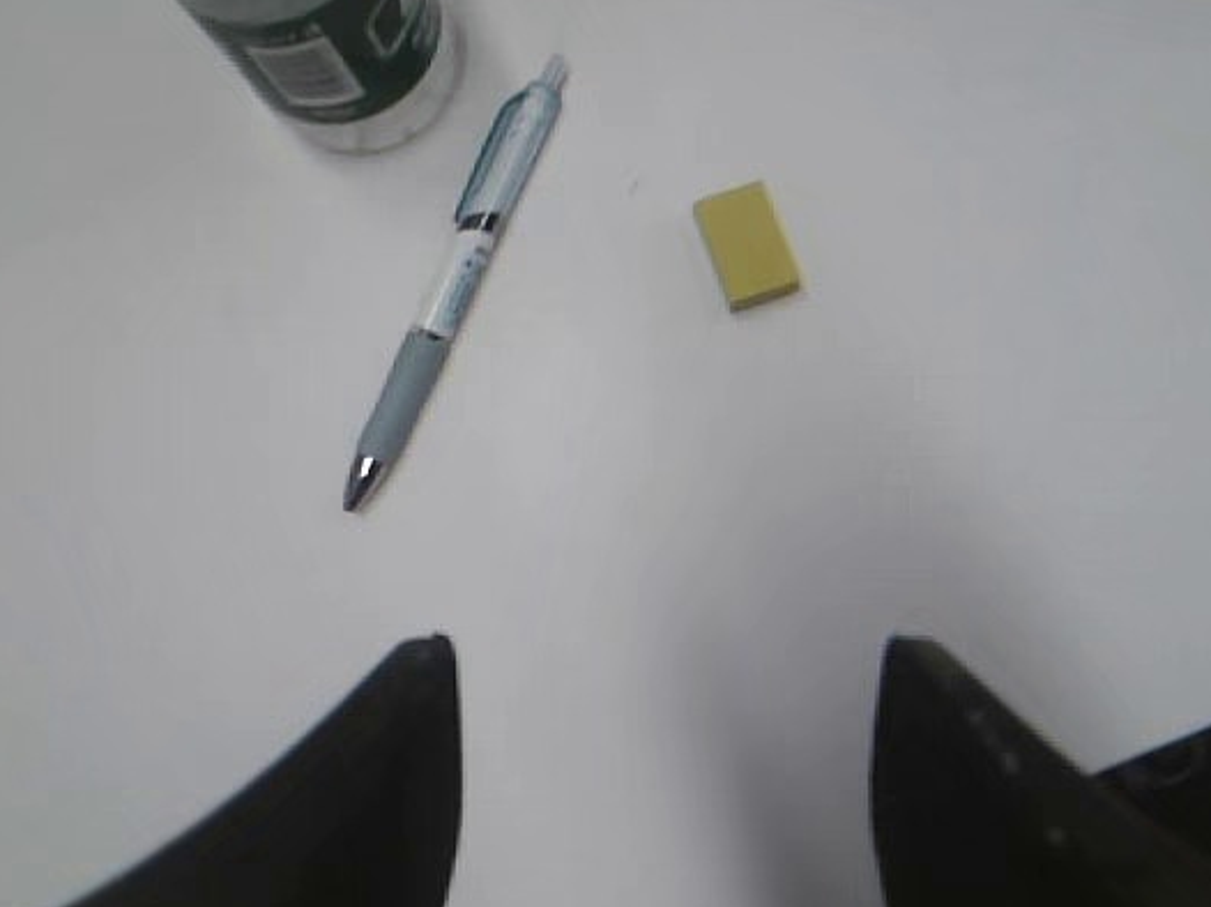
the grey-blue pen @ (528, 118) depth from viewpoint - 33.2 cm.
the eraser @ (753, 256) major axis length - 3.3 cm.
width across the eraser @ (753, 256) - 2.1 cm.
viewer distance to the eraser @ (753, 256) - 31.3 cm.
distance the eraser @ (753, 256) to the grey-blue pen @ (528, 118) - 7.9 cm.
